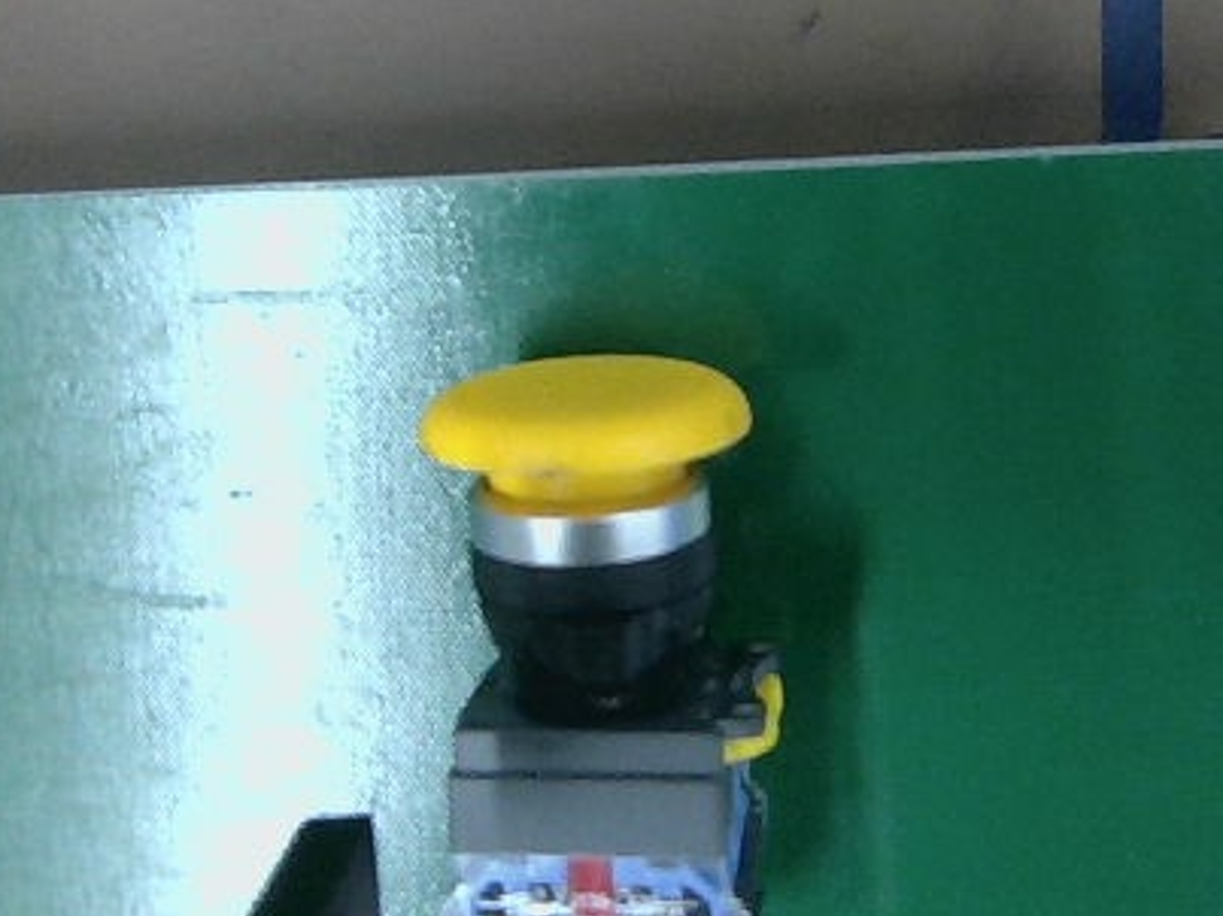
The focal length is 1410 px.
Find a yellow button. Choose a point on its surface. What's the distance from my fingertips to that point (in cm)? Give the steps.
Where the fingertips would meet: pixel (798, 841), depth ≈ 16.0 cm
Yellow button: pixel (590, 432), depth ≈ 16.5 cm
Forward = object depth - fingertip depth = 16.5 - 16.0 = 0.5 cm
Right of the fingertips ≈ -2.4 cm
Down from the fingertips ≈ -4.6 cm
Straight-line distance = √(forward² + right² + down²) = √(0.5² + (-2.4)² + (-4.6)²) = 5.2 cm
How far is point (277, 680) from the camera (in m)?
0.20
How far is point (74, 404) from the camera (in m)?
0.20
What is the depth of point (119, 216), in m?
0.19
